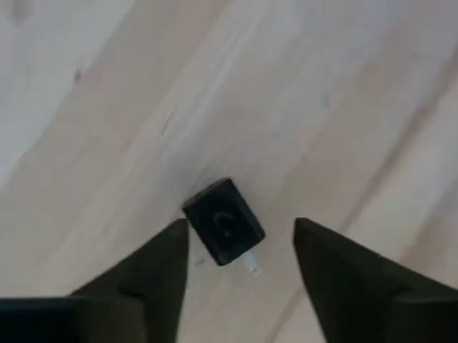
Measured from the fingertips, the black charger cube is 6 cm away.
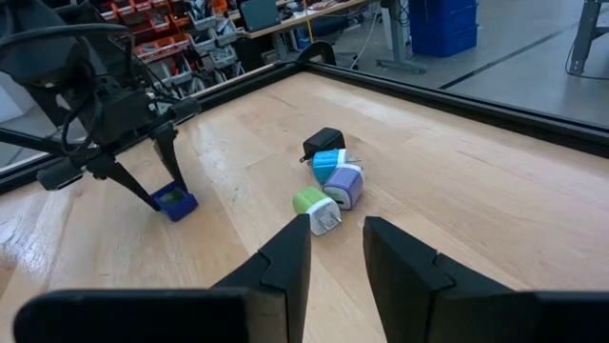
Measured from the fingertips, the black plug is 25 cm away.
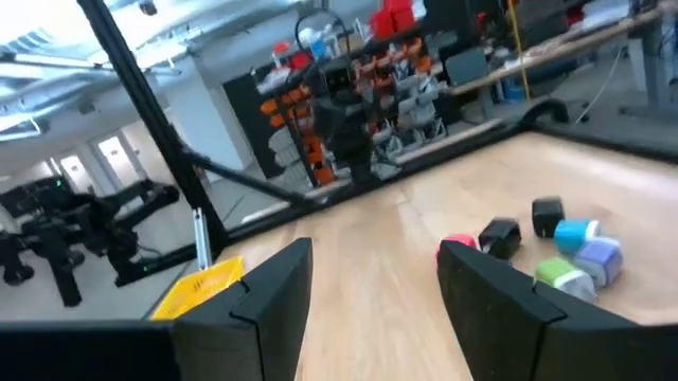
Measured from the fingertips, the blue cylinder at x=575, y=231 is 32 cm away.
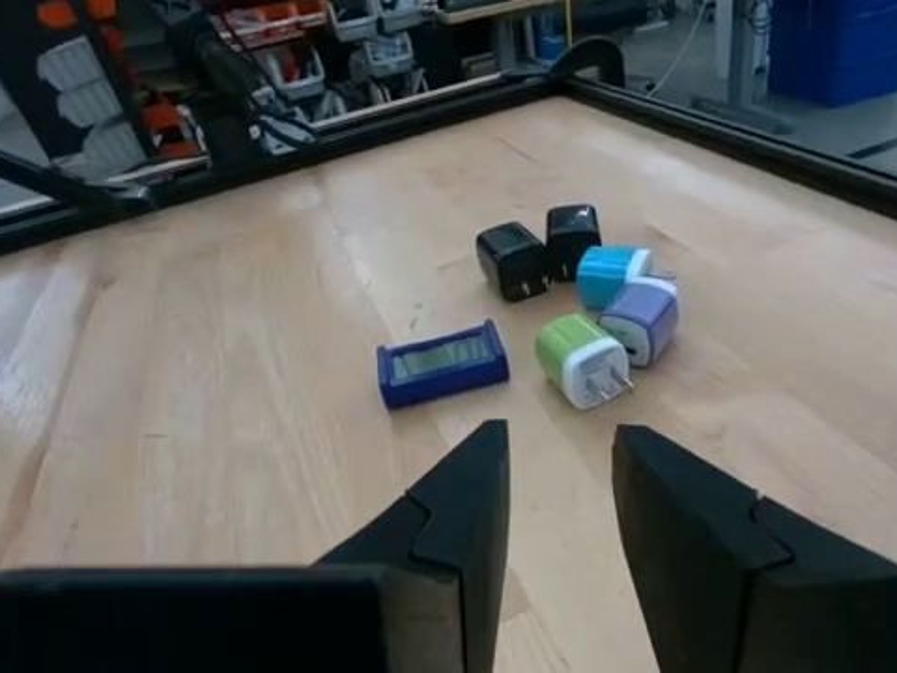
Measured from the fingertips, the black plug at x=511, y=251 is 24 cm away.
